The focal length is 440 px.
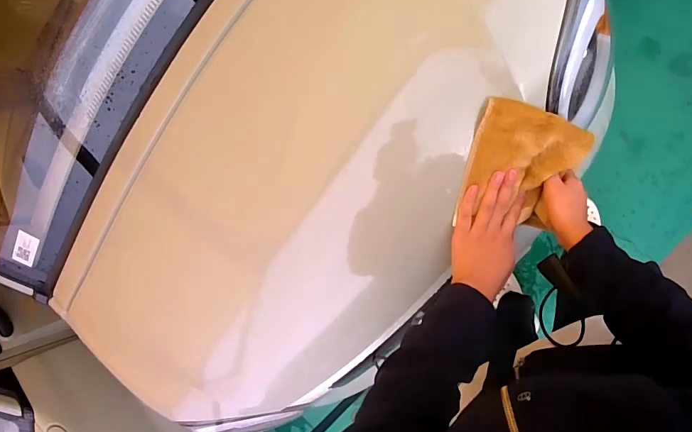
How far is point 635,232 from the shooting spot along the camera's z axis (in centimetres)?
112.0

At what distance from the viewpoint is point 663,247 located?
108.2 centimetres

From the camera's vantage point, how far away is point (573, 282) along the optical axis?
46.4 centimetres

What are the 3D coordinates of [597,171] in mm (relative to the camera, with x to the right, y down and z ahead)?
(770, -147, 1193)

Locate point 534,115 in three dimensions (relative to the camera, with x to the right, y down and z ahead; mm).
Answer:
(222, -125, 481)

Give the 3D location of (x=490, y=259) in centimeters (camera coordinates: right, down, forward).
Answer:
(17.6, 5.4, 51.3)

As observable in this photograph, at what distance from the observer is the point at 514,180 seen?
0.525 meters

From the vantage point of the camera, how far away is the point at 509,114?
48.6cm

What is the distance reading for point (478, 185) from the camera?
0.522 metres

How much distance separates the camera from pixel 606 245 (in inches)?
16.78

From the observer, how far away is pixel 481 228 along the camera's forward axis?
521mm

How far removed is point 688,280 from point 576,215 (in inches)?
39.99

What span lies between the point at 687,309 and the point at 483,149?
307mm

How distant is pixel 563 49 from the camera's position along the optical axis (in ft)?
1.529
